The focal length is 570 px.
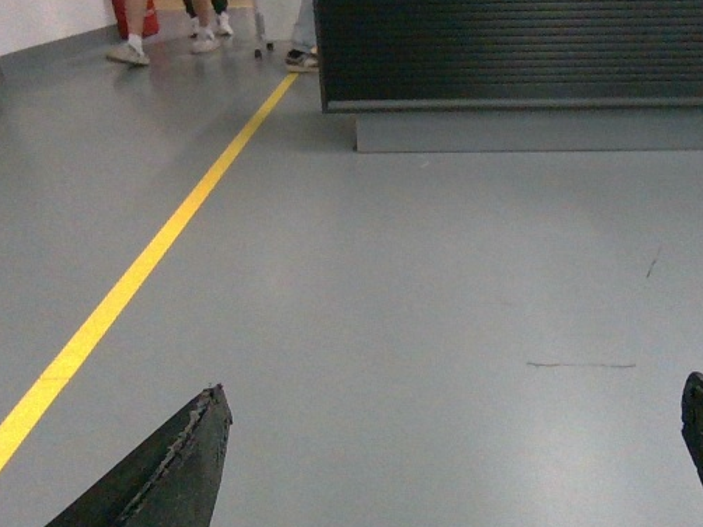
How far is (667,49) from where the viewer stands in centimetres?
151.7

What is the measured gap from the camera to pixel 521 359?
3.085 ft

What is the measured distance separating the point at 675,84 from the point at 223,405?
184.4 centimetres

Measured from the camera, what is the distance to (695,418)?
3.52 inches

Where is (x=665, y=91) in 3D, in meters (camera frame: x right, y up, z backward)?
(0.933, 0.513, -1.573)

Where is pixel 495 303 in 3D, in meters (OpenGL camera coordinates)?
(0.284, -0.078, -1.081)

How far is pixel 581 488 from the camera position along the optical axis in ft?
2.353

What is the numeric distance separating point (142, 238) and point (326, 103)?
673 mm

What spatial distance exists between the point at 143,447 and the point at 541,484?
0.757 m

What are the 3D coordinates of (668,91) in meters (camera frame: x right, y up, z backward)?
(0.942, 0.513, -1.572)

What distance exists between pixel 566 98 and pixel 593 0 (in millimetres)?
271

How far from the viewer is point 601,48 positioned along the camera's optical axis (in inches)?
60.40

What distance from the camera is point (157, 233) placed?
1.422m

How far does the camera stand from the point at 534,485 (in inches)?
28.71

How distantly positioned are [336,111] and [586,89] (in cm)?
74.4

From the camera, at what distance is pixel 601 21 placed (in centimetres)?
150.1

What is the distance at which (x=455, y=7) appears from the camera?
152.6cm
